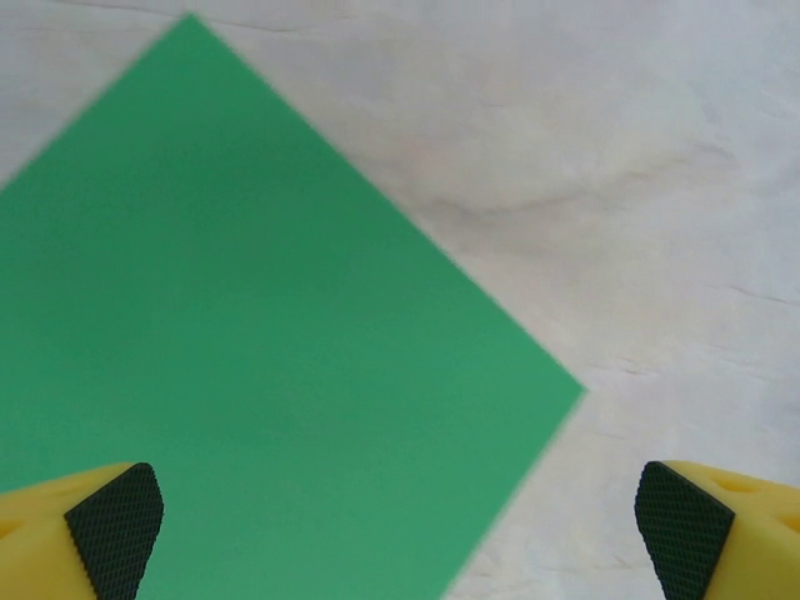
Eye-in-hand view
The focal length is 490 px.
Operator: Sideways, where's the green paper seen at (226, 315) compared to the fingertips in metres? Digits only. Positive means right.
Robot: -0.052
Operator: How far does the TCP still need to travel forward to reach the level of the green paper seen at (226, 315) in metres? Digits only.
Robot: 0.066
